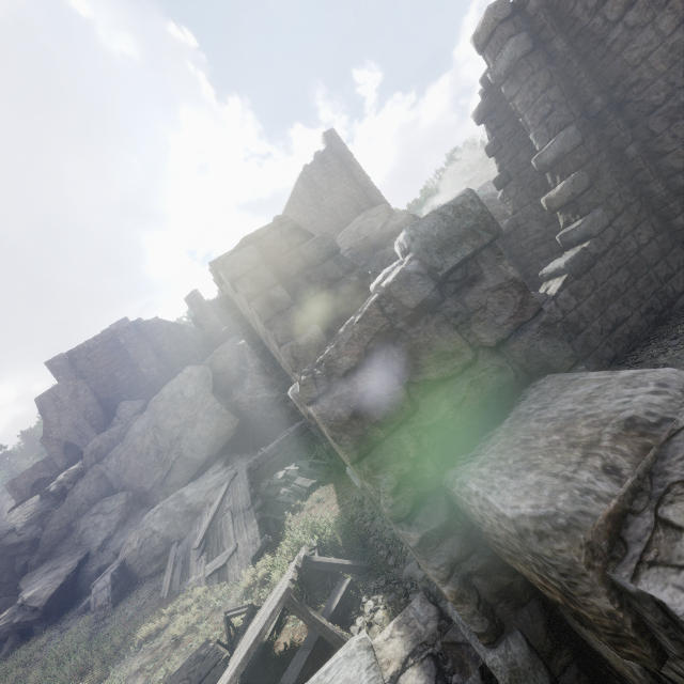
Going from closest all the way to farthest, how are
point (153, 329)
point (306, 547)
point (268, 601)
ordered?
1. point (268, 601)
2. point (306, 547)
3. point (153, 329)

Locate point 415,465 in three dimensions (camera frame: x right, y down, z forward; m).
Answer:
(0.33, 0.56, 1.55)

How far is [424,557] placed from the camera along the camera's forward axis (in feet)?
4.98

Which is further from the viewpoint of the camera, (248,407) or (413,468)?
(248,407)

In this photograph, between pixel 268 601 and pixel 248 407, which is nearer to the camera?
pixel 268 601

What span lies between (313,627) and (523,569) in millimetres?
4640

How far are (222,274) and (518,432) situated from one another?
221 inches

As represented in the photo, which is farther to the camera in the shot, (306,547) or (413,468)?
(306,547)

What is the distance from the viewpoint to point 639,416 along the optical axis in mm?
1047

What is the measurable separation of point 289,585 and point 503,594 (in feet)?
13.4

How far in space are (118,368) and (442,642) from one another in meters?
28.6

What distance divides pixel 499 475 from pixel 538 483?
6.7 inches

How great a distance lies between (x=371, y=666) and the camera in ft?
7.07

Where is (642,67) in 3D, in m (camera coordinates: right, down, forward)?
(6.28, -5.72, 7.14)

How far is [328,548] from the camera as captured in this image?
6504 mm

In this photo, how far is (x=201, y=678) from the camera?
202 inches

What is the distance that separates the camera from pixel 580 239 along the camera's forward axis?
7.97 metres

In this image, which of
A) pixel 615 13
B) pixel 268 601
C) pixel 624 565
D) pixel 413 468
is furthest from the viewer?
pixel 615 13

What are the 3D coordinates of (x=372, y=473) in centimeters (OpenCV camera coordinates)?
(13, 58, 151)

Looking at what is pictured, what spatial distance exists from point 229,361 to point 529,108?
769 inches

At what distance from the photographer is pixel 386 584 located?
529cm

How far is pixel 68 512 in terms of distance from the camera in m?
19.9

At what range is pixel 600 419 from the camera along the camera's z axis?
1139mm
